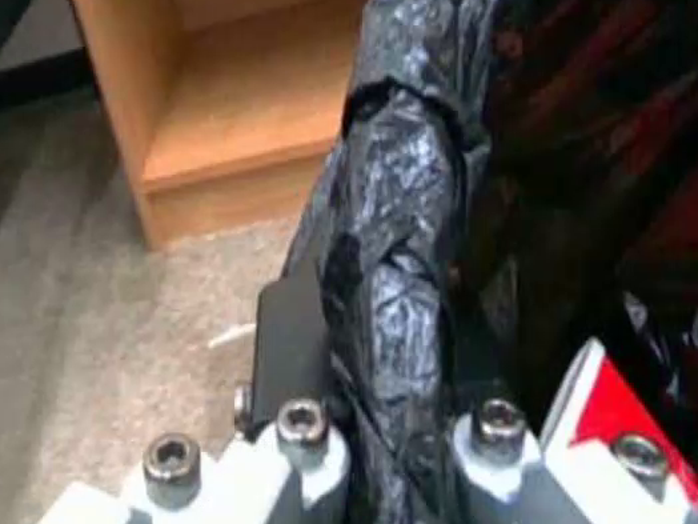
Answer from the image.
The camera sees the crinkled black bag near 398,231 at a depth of 10.6 cm.
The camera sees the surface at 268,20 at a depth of 90.2 cm.
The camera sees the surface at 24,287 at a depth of 73.1 cm.
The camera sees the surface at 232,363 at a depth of 61.3 cm.
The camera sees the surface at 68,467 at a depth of 56.1 cm.
